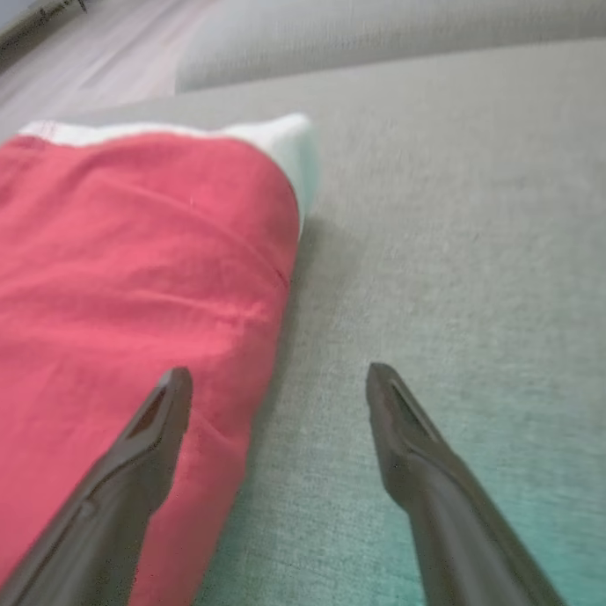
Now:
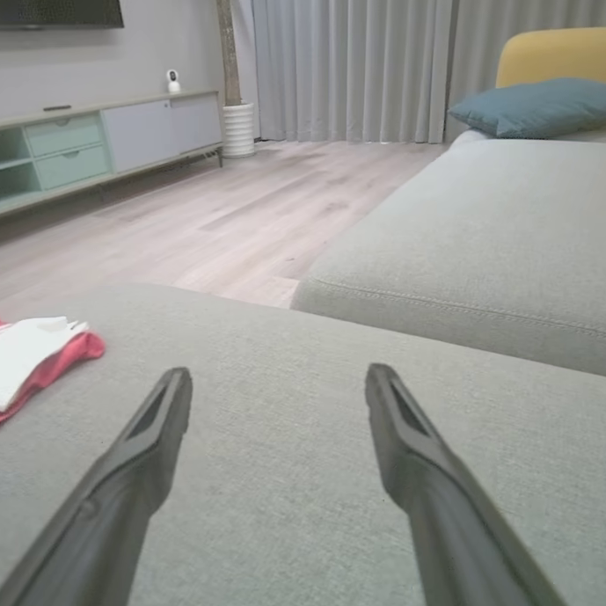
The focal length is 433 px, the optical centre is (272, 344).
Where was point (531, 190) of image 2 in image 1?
out of view
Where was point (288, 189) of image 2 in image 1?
[168, 13]
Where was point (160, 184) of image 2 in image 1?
[21, 53]
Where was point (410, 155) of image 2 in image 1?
out of view
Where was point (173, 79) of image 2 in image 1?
out of view
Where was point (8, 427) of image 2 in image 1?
out of view
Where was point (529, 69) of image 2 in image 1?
out of view
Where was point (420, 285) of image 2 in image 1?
[303, 30]
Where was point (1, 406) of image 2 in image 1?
out of view
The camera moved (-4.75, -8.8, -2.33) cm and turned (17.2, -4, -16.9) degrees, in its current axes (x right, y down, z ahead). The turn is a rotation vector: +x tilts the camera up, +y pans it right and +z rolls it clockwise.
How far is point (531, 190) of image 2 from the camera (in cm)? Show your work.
Same point in image 1: out of view, so can't triangulate
Depth ≈ 79.9 cm
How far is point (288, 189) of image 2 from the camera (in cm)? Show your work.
Same point in image 1: (168, 13)
Lens distortion: too large to triangulate
Depth ≈ 244.4 cm
